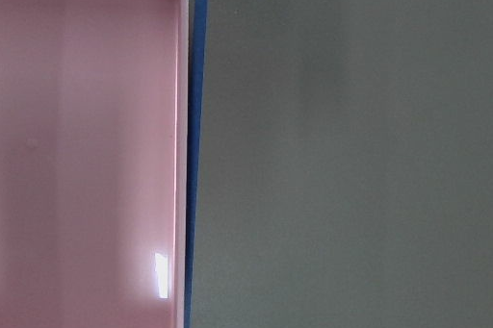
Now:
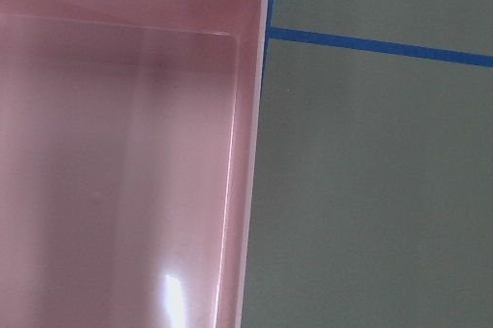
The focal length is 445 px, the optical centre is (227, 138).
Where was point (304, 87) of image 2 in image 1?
[253, 8]
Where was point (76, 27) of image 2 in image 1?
out of view
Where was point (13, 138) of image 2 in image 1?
out of view
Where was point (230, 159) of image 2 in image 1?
[176, 93]
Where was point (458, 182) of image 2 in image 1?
[426, 102]
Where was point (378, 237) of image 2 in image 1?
[342, 167]
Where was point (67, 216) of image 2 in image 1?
[2, 168]
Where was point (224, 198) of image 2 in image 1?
[173, 136]
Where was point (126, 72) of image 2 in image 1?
[52, 4]
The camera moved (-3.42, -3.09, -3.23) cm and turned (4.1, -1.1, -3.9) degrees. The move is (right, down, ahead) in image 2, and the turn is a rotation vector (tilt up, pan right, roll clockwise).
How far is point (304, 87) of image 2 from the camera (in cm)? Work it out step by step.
Match in image 1: (253, 8)
Lens distortion: small
With the camera's turn undone = (253, 8) rotated by (-4.1, 1.1, 3.9) degrees = (269, 44)
Parallax in y = 44 − 87 = -43 px
Pixels from centre = 44 − 138 = -94 px
Depth = (focal length × move down − pixels from centre × move ahead) ÷ parallax = (445 × (-3.09) − (-94) × (-3.23)) ÷ (-43) = (-1375.05 − 303.62) ÷ (-43) = -1678.67 ÷ (-43) = 39.0 cm
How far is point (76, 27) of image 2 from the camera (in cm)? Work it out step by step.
Match in image 1: out of view, so can't triangulate
Depth by eye ≈ 38.7 cm
